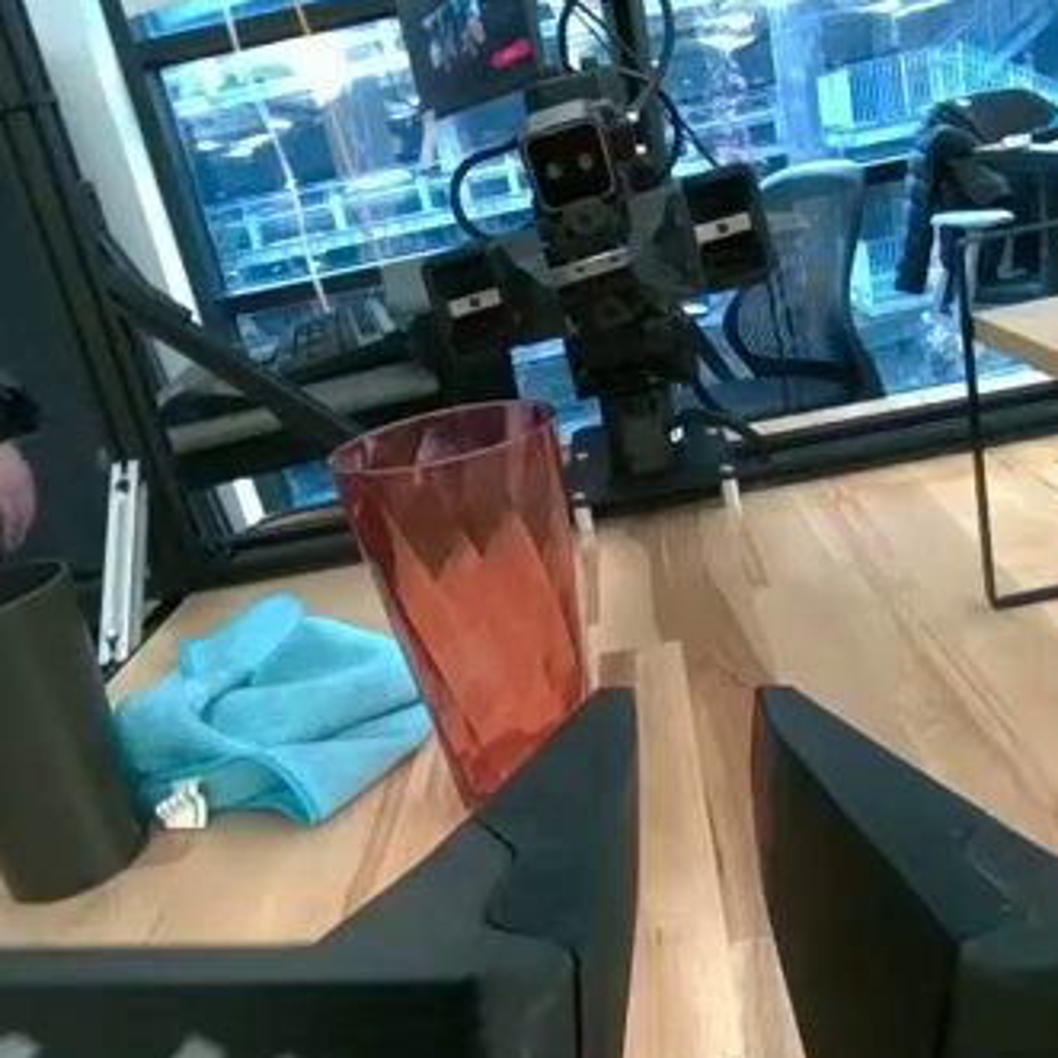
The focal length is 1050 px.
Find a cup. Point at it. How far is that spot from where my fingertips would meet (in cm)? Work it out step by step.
Where the fingertips would meet: at (711, 733), depth ≈ 10.9 cm
Cup: at (449, 484), depth ≈ 36.6 cm
Ahead = object depth − fingertip depth = 36.6 − 10.9 = 25.7 cm
Right of the fingertips ≈ -6.7 cm
Down from the fingertips ≈ -4.3 cm
Distance = √(ahead² + right² + down²) = √(25.7² + (-6.7)² + (-4.3)²) = 26.9 cm
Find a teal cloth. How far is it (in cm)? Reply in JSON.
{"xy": [279, 720], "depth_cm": 49.1}
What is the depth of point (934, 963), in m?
0.061
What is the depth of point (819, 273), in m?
2.919
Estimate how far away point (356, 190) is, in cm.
359.9
